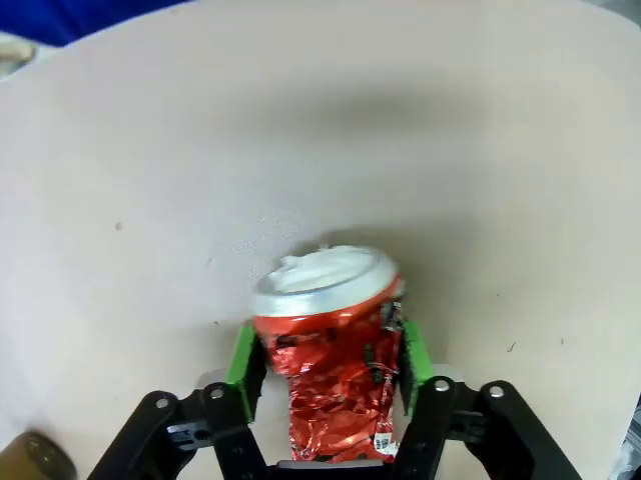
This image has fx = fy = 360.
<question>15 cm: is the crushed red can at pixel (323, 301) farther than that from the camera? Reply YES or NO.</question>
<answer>NO</answer>
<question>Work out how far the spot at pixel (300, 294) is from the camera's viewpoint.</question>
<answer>11.5 cm</answer>
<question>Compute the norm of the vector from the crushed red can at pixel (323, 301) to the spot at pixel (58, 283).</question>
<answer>14.1 cm</answer>
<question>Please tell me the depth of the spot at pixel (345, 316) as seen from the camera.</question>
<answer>11.7 cm</answer>
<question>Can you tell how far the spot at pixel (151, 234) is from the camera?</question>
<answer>14.9 cm</answer>
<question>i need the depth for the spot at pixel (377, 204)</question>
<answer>14.8 cm</answer>
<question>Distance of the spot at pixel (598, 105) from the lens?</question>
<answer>14.0 cm</answer>
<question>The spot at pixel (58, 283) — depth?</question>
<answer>15.3 cm</answer>
